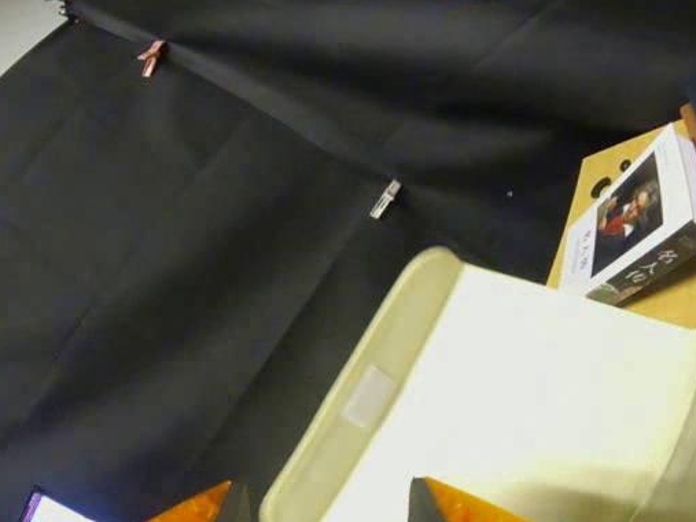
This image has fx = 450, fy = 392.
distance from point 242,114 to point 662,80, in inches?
That's roughly 32.4 inches.

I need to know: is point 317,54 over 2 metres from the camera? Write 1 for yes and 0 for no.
0

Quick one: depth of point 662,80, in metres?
Somewhere near 0.507 metres.

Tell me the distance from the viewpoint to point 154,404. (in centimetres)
I'd estimate 75.8 centimetres.

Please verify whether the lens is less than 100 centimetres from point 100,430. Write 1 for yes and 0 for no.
1

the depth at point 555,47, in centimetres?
I'd say 57.4 centimetres.

